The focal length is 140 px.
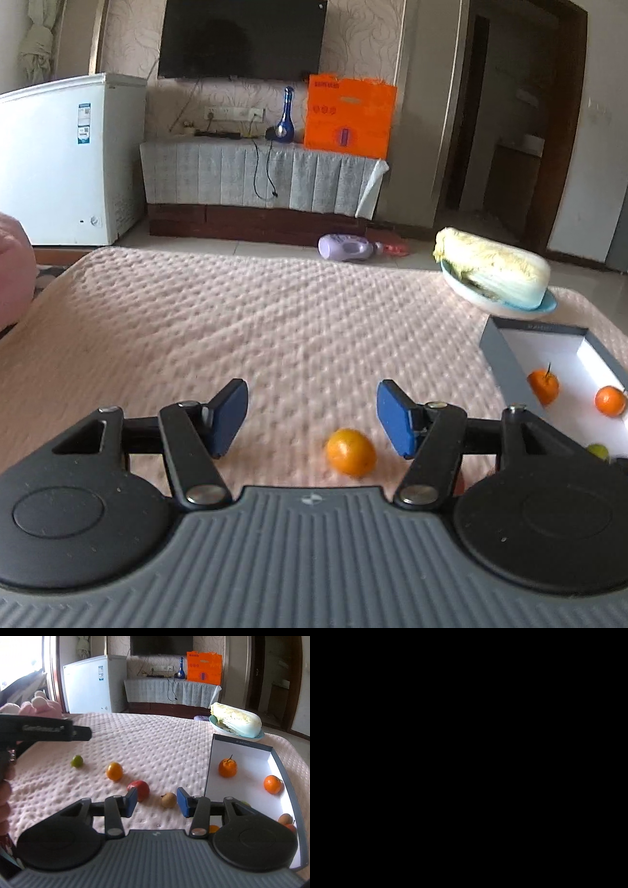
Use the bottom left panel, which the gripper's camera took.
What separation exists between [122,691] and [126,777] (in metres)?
1.961

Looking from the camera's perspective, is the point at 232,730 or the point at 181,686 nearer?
the point at 232,730

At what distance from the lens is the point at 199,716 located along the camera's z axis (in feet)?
5.478

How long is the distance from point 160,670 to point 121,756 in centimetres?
202.7

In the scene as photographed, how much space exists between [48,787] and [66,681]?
2138 millimetres

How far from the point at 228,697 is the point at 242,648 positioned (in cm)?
81.6

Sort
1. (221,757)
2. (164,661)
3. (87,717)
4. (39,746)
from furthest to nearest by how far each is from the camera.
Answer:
1. (164,661)
2. (87,717)
3. (39,746)
4. (221,757)

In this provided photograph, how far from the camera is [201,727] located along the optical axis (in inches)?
18.34

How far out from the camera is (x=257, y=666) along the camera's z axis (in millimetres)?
2172

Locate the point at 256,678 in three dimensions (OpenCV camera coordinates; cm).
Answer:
(223.7, -172.5, 233.1)

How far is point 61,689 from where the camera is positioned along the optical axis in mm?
1781

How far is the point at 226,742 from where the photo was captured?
33.6 centimetres

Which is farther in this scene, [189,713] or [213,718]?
[189,713]

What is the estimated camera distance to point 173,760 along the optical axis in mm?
320

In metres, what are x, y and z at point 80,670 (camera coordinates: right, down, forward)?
(-1.041, -1.147, 1.508)

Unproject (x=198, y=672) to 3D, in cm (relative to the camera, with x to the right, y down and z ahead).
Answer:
(49.1, -96.6, 144.0)

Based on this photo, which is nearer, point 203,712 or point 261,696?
point 203,712

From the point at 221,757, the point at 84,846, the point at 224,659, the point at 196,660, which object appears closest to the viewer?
the point at 84,846

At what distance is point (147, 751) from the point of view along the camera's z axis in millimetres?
351

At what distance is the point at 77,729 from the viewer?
0.520ft

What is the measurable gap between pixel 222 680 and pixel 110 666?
5.004 feet

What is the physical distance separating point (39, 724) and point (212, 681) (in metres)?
1.763

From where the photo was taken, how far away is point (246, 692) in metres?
1.669
